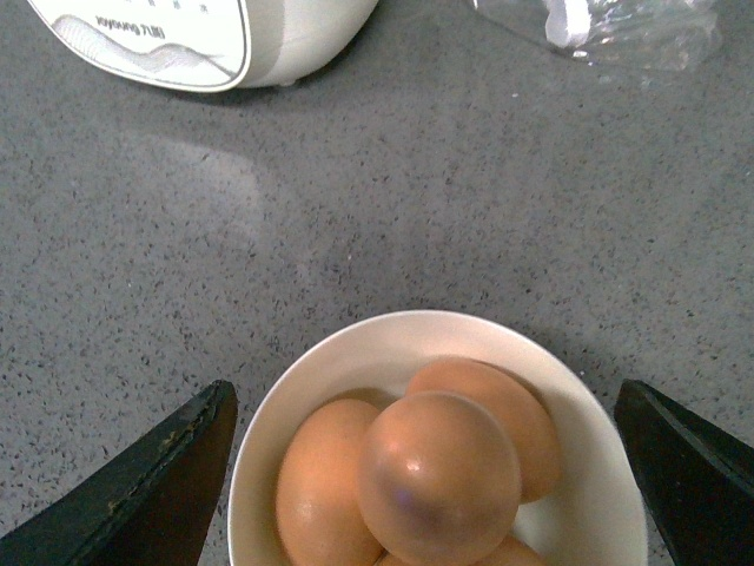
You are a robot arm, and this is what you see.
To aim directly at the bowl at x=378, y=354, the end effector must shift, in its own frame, down.
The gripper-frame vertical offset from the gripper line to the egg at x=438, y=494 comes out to 2.1 centimeters down.
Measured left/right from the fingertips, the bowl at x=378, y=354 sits 0.8 centimeters to the left.
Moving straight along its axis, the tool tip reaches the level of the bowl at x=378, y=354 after 5.7 centimeters.
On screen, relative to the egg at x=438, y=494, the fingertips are higher.
